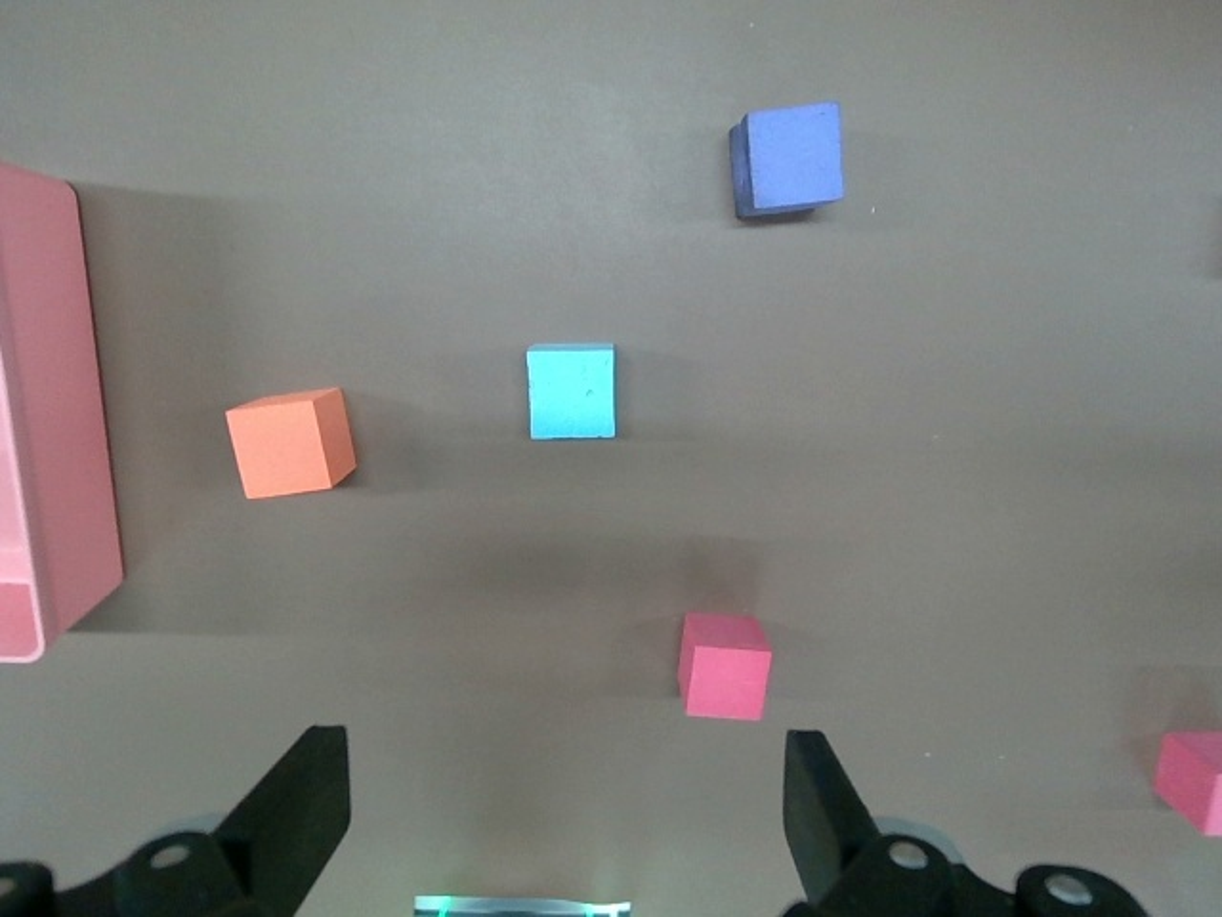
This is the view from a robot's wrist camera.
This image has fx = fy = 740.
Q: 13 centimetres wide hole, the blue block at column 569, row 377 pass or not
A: Yes
